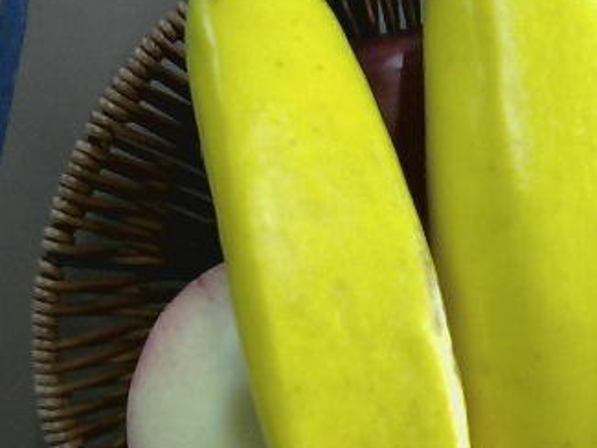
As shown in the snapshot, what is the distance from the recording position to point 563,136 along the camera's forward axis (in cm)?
15.8

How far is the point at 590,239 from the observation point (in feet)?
0.511

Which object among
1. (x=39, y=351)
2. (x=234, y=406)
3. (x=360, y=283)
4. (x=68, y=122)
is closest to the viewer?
(x=360, y=283)

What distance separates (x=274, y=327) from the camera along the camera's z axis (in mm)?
151

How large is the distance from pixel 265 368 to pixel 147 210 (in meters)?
0.098

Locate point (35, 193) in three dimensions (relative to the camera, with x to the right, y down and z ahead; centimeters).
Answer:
(-8.4, -1.0, 26.6)

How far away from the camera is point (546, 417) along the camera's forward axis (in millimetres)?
157

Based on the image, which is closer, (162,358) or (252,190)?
(252,190)

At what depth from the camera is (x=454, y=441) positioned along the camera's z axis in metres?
0.154

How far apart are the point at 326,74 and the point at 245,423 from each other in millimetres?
76

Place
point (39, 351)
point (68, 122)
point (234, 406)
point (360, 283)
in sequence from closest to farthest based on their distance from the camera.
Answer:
point (360, 283) < point (234, 406) < point (39, 351) < point (68, 122)

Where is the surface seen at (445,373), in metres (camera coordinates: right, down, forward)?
(0.026, 0.026, 0.154)

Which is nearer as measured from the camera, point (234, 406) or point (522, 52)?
point (522, 52)

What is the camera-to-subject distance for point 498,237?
15.8 centimetres

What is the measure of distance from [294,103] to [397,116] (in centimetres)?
3.8

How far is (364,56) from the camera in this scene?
0.198m

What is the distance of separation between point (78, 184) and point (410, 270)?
0.105 meters

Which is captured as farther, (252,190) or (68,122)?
(68,122)

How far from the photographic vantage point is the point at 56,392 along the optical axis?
224mm

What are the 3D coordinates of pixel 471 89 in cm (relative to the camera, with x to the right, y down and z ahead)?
(3.3, -2.6, 16.3)

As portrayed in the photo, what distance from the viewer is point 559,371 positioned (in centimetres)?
15.6

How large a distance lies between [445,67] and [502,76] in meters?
0.012
